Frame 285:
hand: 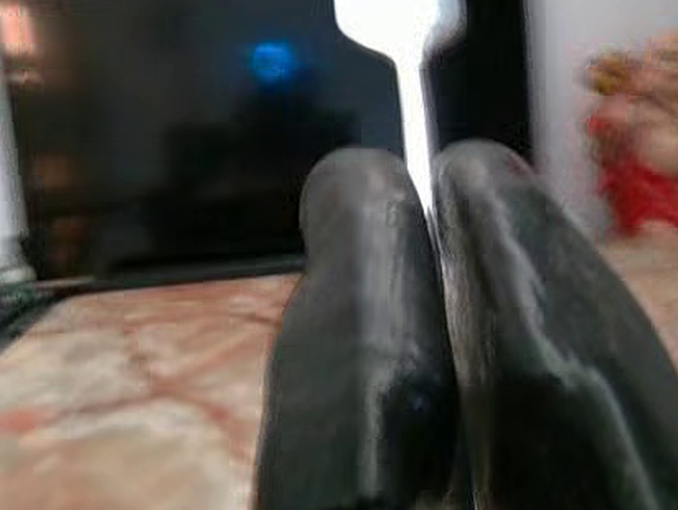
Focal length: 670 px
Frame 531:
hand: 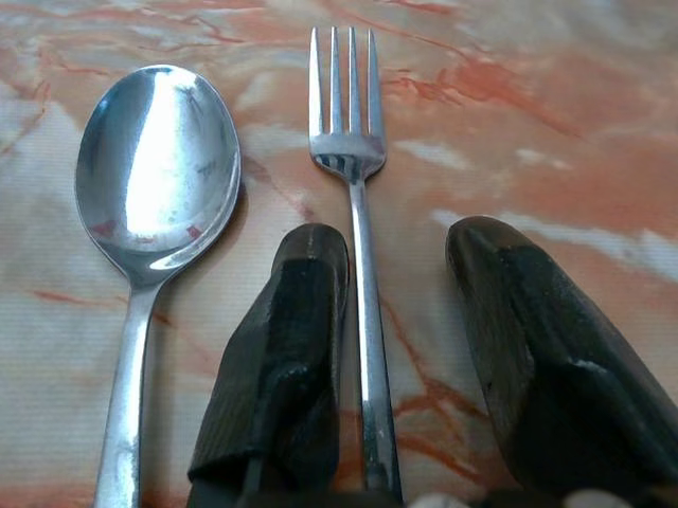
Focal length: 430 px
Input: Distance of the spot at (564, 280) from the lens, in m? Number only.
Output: 0.069
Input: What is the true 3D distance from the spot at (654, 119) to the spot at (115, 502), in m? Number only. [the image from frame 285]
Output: 1.192
